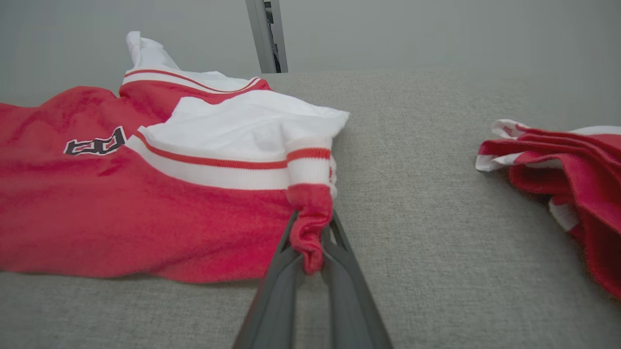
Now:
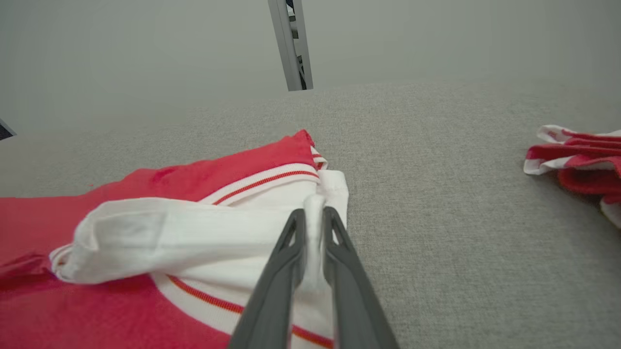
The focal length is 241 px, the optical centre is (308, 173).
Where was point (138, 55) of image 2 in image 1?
[99, 28]
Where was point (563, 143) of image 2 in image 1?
[515, 139]
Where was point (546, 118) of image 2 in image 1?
[507, 114]
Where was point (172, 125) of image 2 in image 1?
hidden
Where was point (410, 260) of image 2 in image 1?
hidden
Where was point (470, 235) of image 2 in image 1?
[409, 232]
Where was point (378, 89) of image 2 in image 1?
[343, 76]
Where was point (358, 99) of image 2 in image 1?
[321, 86]
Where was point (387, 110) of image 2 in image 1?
[348, 98]
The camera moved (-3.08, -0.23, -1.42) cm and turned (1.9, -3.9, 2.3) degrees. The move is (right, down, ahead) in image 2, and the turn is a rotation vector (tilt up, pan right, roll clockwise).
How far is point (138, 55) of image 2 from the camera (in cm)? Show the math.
Match in image 1: (99, 28)
Lens distortion: too large to triangulate
Estimated depth ≈ 56.3 cm
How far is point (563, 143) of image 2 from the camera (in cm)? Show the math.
Match in image 1: (515, 139)
Lens distortion: too large to triangulate
Estimated depth ≈ 15.0 cm
